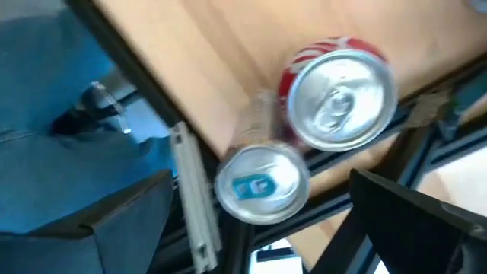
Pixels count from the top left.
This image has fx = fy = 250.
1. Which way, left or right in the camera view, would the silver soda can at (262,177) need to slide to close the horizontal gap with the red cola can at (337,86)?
Right.
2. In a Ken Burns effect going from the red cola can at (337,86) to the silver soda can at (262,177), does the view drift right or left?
Left.
